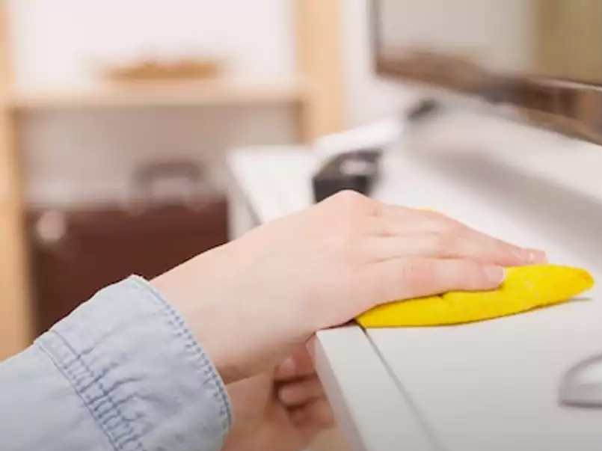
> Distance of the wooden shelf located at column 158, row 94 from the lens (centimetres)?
305.7
